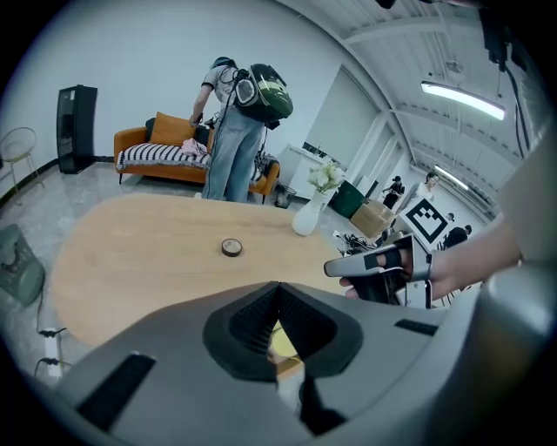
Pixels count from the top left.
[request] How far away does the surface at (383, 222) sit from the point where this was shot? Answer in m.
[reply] 2.133 metres or so.
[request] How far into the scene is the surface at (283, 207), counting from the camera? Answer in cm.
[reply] It's 180.1 centimetres away.
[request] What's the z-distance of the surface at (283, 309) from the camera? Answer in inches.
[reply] Depth: 3.7 inches.
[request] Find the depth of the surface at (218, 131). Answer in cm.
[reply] 73.4 centimetres from the camera.
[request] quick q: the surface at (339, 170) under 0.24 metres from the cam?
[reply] nope
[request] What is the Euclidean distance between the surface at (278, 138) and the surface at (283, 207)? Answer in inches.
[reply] 42.1 inches
